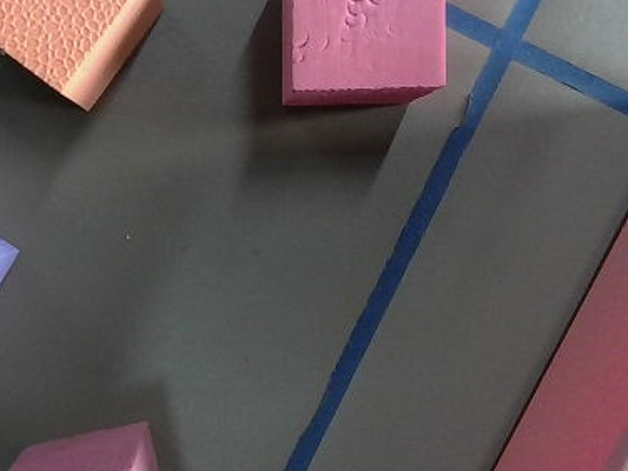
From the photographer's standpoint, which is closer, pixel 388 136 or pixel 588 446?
pixel 588 446

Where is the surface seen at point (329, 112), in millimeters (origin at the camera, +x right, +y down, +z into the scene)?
(7, -57, 361)

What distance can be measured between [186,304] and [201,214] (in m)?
0.04

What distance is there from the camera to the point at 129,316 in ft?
1.17

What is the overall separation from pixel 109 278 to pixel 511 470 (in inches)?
8.03

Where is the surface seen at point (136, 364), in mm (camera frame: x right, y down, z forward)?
(-83, 61, 358)

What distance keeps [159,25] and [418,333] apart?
188 mm

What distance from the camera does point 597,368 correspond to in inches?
13.25

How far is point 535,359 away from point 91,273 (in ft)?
0.70

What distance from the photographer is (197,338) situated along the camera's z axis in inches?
14.18

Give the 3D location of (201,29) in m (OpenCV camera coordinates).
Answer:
(-0.052, -0.095, 0.352)

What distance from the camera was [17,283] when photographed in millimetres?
350

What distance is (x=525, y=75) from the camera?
37.0cm

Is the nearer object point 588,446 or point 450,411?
point 588,446

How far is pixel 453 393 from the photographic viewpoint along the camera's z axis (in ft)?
1.23

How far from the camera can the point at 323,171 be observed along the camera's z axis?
0.36 m

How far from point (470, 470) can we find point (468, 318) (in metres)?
0.07

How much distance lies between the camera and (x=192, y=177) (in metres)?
0.36

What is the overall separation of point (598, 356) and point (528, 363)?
0.142 ft

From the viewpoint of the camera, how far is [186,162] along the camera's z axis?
0.35 m

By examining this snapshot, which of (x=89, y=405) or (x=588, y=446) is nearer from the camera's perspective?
(x=588, y=446)
